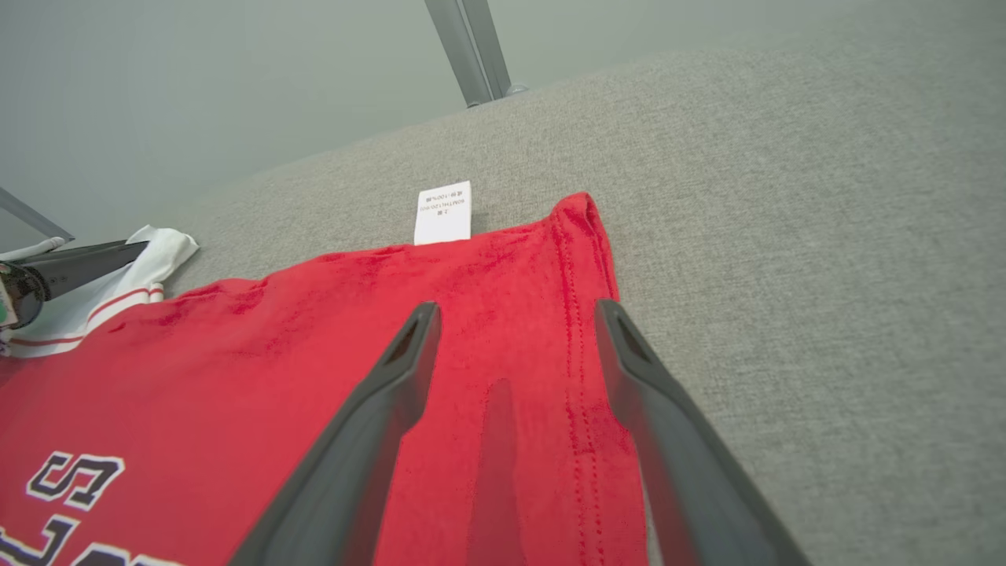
The real width of the white care label at (445,203) is roughly 2.7 centimeters.
The white care label at (445,203) has a depth from the camera of 18.1 centimeters.
